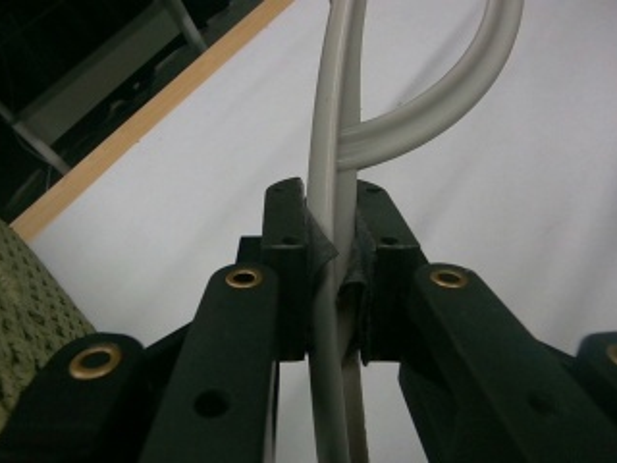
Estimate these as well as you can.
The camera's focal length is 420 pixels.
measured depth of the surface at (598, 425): 5.0 cm
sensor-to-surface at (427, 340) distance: 7.2 cm
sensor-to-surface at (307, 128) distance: 33.2 cm
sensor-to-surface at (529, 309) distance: 19.4 cm
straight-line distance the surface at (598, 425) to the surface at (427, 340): 2.7 cm
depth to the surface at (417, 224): 24.2 cm
